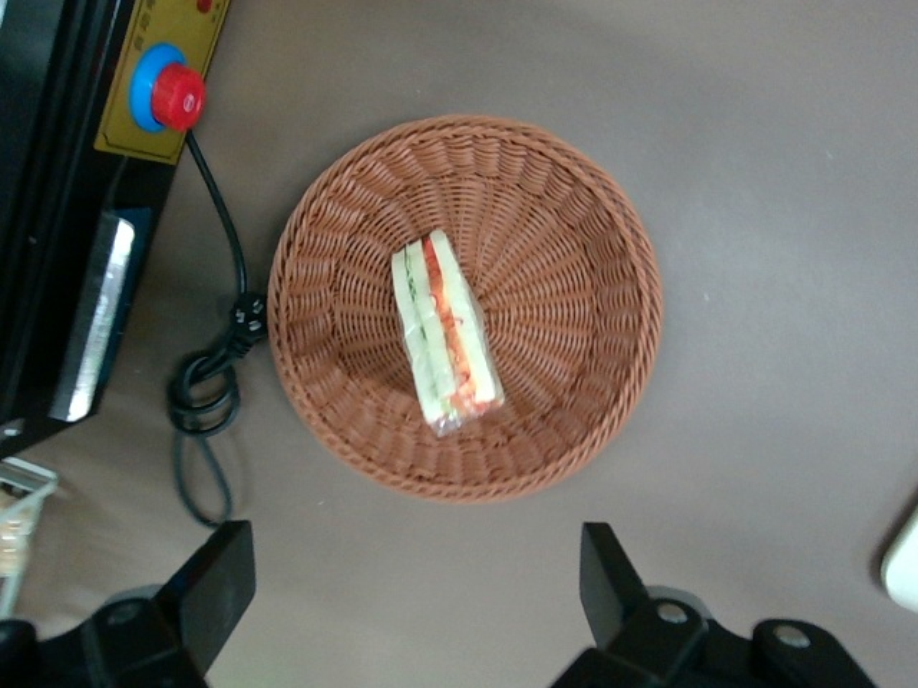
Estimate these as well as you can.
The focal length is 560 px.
**Question:** Judging by the image, how wide do you think the basket at (608,237) is?
A. 291 millimetres B. 413 millimetres
**Answer:** A.

**Question:** What's the 3D distance the sandwich at (446,334) to the basket at (608,237)?
A. 209 millimetres B. 68 millimetres C. 99 millimetres D. 144 millimetres
**Answer:** D.

**Question:** What is the distance between the camera and the sandwich at (446,334)?
A. 1178 millimetres B. 374 millimetres C. 663 millimetres D. 210 millimetres
**Answer:** B.

**Question:** What's the depth to the basket at (608,237)?
A. 835 millimetres B. 410 millimetres
**Answer:** B.

